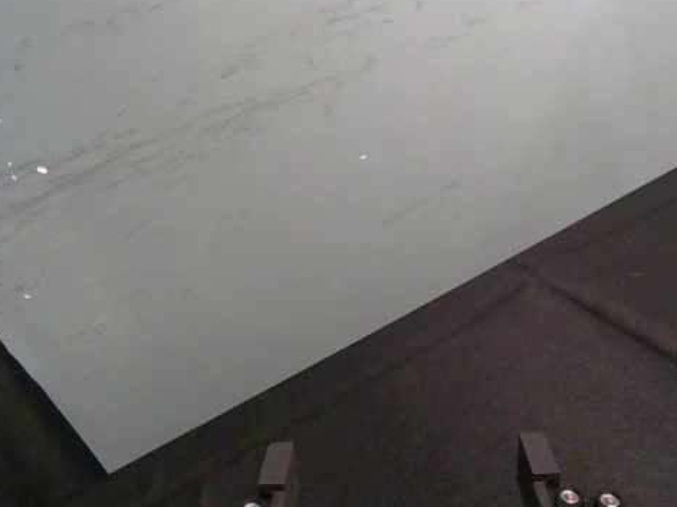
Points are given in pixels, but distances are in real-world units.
- the spot at pixel [395, 254] → the spot at pixel [189, 411] length: 318 mm
- distance the spot at pixel [577, 95] to the spot at pixel [154, 164]: 499 mm
- the spot at pixel [564, 435] z distance from camera: 367 mm
- the spot at pixel [76, 23] ↔ the spot at pixel [564, 435] distance: 615 mm
- camera-to-spot at pixel [577, 95] distance: 662 mm
- the spot at pixel [189, 411] camera range: 717 mm
- the spot at pixel [154, 164] depth: 649 mm
- the spot at pixel [424, 280] z-depth: 701 mm
